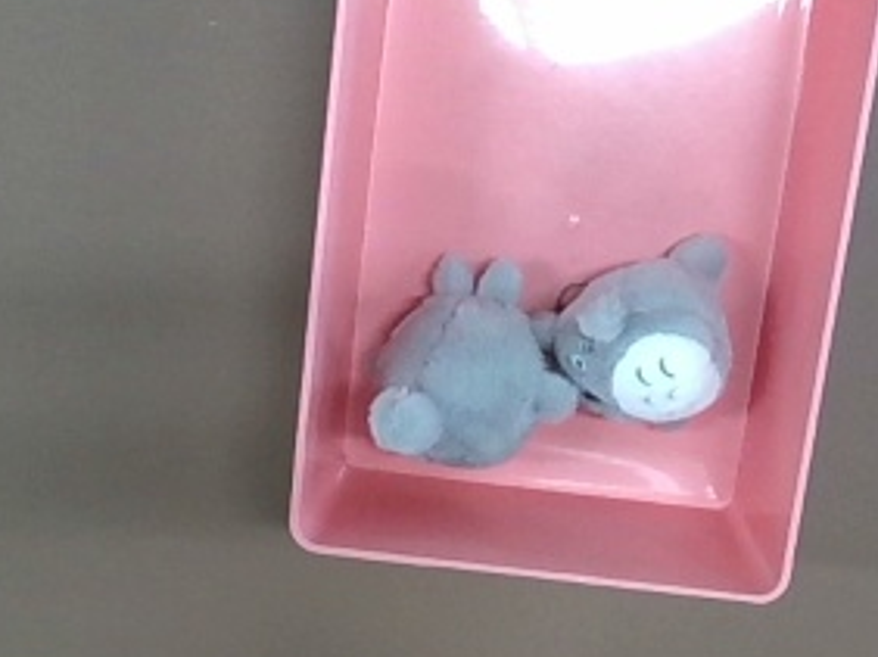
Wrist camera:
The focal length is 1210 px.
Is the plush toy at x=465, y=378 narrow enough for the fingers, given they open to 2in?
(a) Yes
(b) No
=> (b) No
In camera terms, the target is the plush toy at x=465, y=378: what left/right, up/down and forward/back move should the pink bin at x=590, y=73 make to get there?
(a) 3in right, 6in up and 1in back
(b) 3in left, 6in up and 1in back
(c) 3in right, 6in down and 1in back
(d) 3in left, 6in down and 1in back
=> (d) 3in left, 6in down and 1in back
